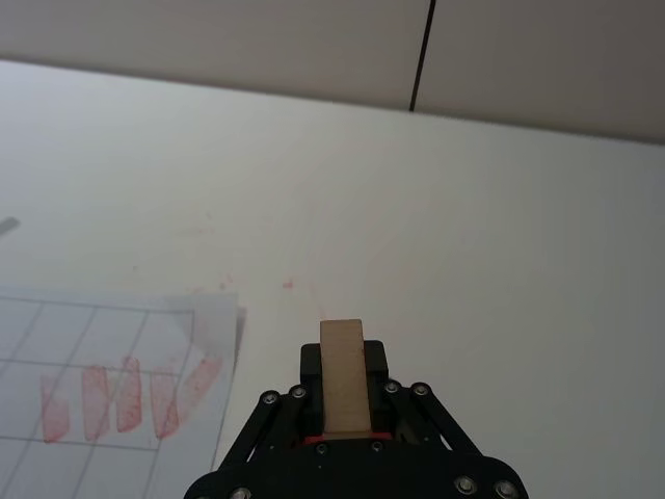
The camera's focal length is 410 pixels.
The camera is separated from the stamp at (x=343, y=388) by 5.8in.
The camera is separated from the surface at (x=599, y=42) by 12.3in.
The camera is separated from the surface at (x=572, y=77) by 13.3in.
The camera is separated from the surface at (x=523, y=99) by 14.2in.
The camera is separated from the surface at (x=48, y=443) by 8.2in.
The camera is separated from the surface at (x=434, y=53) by 13.6in.
